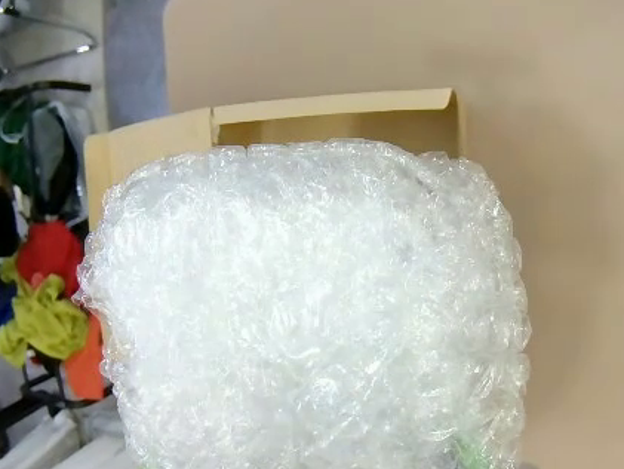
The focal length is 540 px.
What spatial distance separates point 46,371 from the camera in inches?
67.78

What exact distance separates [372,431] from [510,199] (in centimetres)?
35.8

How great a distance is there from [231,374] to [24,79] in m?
2.052

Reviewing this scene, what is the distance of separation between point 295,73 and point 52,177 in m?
1.332

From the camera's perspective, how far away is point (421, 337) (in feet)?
0.327

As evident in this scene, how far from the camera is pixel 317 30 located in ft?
1.491

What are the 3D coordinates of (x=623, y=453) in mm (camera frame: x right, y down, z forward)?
(287, 195, 406)

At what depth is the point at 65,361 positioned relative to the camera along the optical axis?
155.8 centimetres

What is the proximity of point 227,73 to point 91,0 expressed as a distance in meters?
1.458

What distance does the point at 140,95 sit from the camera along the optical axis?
5.194 ft

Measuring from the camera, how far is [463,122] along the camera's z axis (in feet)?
1.347

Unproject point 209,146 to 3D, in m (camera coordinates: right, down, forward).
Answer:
(-0.078, -0.068, 0.406)

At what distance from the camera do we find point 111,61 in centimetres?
160.7

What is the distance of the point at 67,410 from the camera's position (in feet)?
6.018

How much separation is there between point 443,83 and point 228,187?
0.363m

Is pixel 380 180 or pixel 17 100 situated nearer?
pixel 380 180

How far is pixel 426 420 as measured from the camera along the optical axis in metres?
0.102

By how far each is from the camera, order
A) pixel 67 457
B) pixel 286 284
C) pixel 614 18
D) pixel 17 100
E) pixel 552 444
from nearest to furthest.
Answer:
pixel 286 284 → pixel 614 18 → pixel 552 444 → pixel 17 100 → pixel 67 457

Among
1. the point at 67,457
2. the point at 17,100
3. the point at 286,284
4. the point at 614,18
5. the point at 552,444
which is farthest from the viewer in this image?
the point at 67,457

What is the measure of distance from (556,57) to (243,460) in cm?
40.5

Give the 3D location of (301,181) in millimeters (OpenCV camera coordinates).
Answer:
(-2, -10, 104)

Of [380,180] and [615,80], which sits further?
[615,80]

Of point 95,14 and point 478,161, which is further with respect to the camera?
point 95,14
